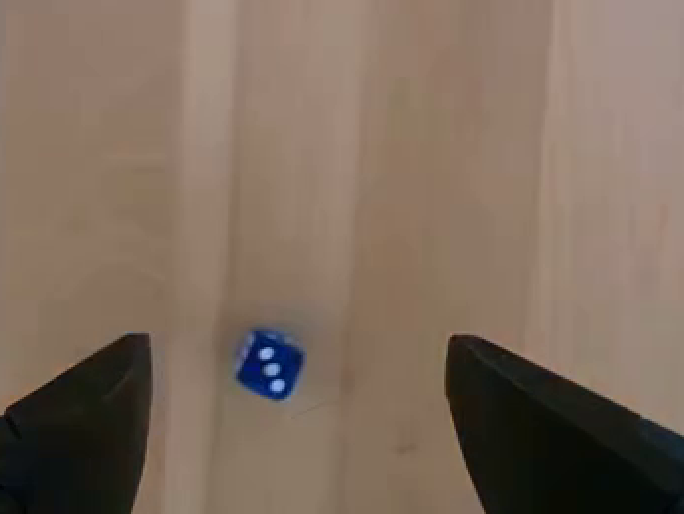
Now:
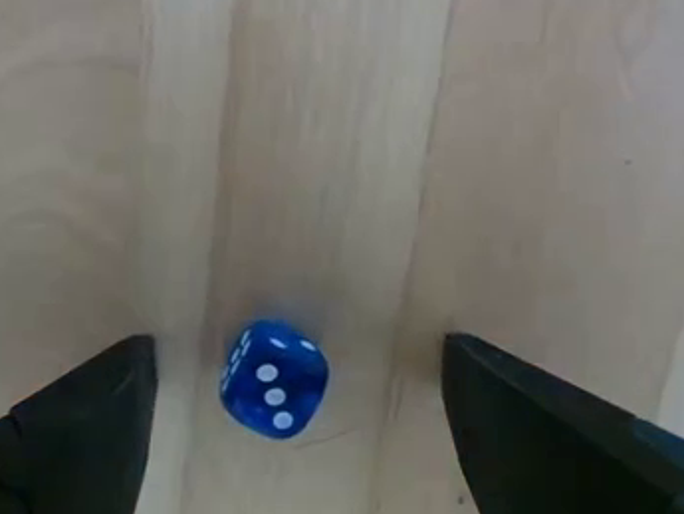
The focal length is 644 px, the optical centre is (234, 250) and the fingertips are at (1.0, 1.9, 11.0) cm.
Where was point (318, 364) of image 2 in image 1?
[298, 349]
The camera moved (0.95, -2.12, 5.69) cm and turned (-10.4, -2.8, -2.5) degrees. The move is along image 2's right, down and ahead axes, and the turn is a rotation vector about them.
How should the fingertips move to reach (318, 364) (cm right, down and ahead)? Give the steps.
In image 1: (298, 349)
Lens distortion: small
Without the rotation = (298, 349) rotated by (10.4, 2.8, 2.5) degrees = (327, 235)
Parallax in y = 235 - 364 = -129 px
Pixels from centre = 235 - 250 = -15 px
Depth = (focal length * move down - pixels from centre * move ahead) / parallax = (644 * (-2.12) - (-15) * 5.69) / (-129) = (-1365.28 - (-85.35)) / (-129) = -1279.93 / (-129) = 9.9 cm
Right of the camera = (x - centre x) * depth / focal length = (318 - 234) * 9.9 / 644 = 1.3 cm
Down from the camera = (y - centre y) * depth / focal length = (364 - 250) * 9.9 / 644 = 1.8 cm
From the fingertips = (right, down, depth) - fingertips = (1.3, 1.8, 9.9) - (1.0, 1.9, 11.0) = (0.3, -0.1, -1.1) cm
Would the fingertips close on that exact spot? yes
